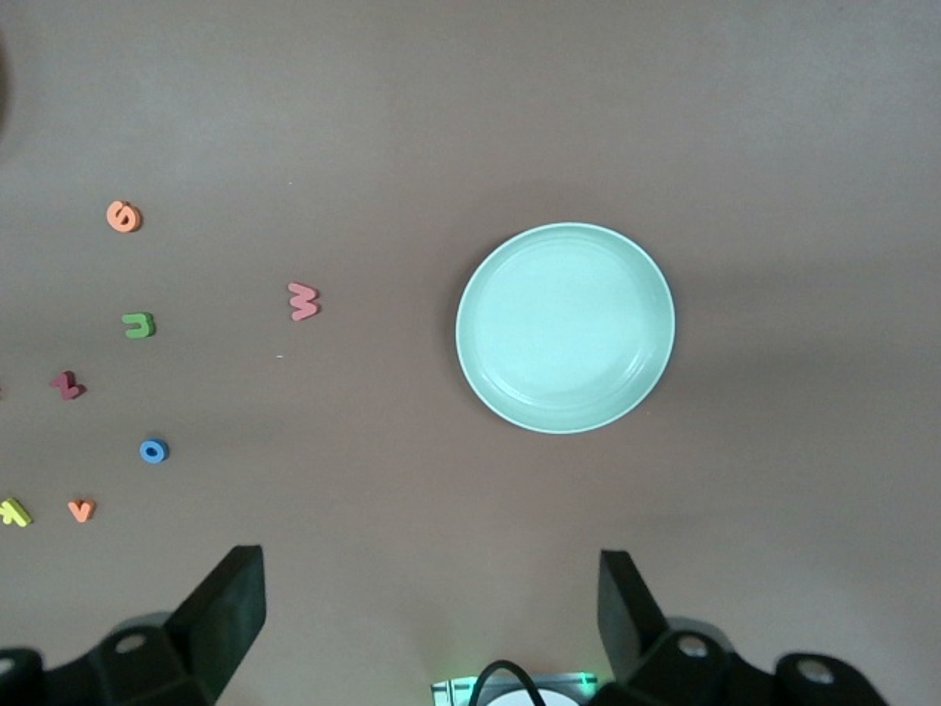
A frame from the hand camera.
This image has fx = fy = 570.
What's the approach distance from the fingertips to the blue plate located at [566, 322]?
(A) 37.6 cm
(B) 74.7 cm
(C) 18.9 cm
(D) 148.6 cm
A
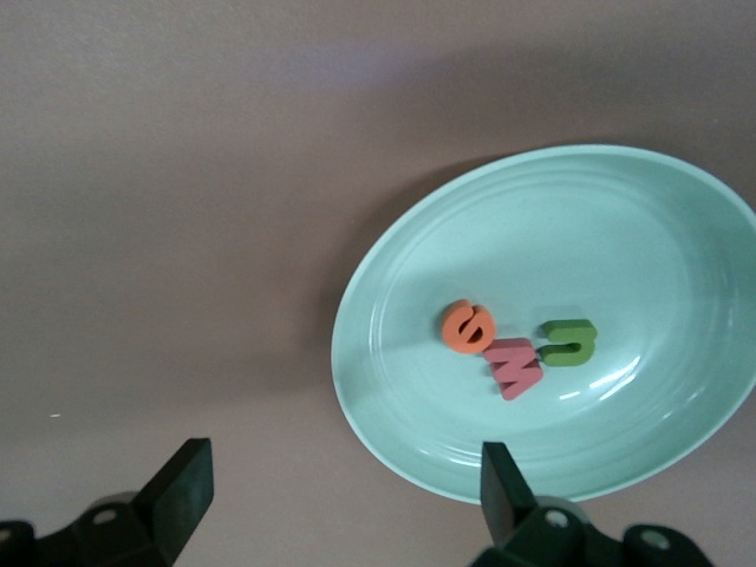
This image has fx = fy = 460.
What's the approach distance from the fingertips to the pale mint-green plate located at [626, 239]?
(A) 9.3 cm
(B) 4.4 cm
B
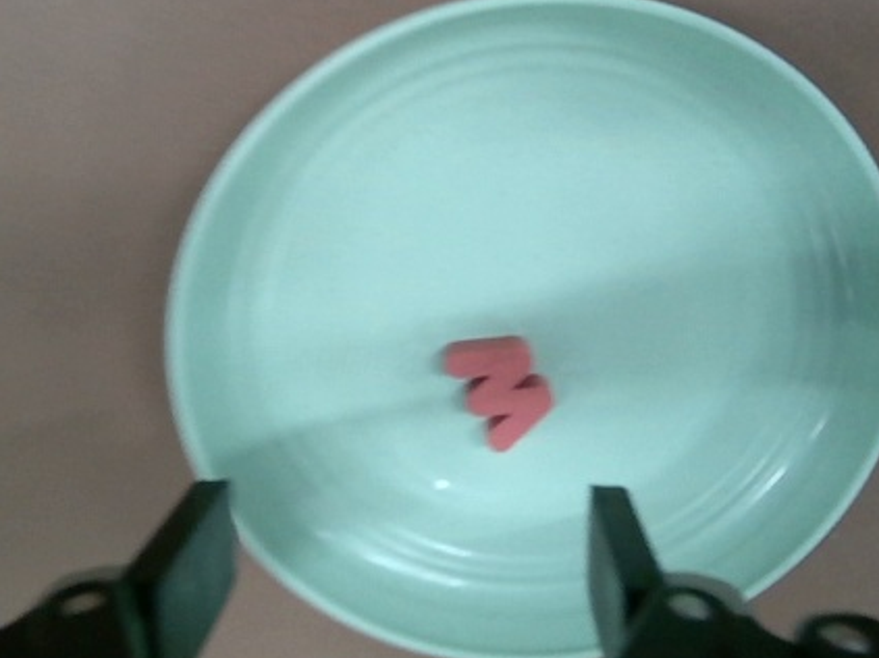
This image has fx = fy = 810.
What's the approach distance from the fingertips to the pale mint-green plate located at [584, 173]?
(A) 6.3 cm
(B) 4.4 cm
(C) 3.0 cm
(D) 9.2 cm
A
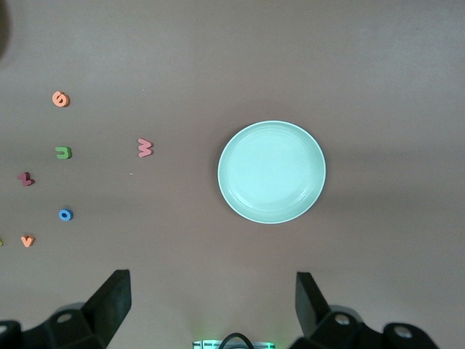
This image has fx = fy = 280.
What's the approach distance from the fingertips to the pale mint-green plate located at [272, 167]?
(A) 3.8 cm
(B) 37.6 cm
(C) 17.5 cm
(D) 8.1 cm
B
